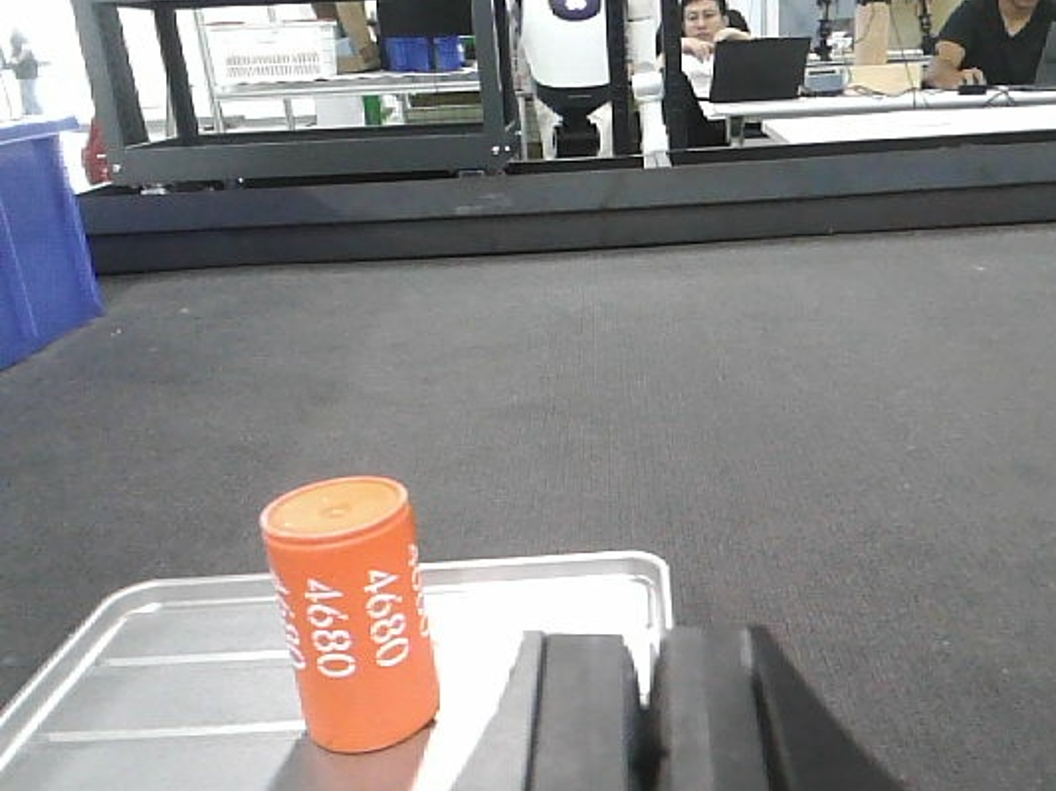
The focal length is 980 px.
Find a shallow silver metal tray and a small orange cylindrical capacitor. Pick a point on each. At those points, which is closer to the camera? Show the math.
Shallow silver metal tray: at (137, 728), depth ≈ 34.2 cm
Small orange cylindrical capacitor: at (347, 615), depth ≈ 30.4 cm
Comparison: 30.4 < 34.2
Answer: small orange cylindrical capacitor
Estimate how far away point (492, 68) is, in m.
1.610
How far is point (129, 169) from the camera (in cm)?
168.4
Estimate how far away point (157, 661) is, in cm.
37.9
